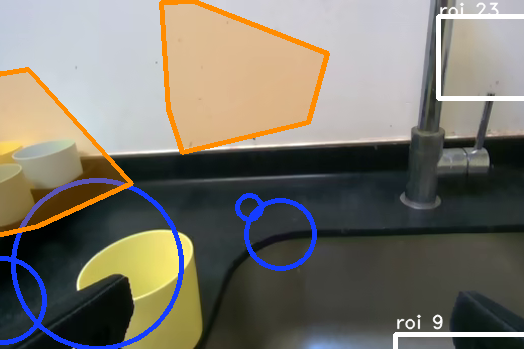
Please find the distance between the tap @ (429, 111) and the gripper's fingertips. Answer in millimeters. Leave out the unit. 331
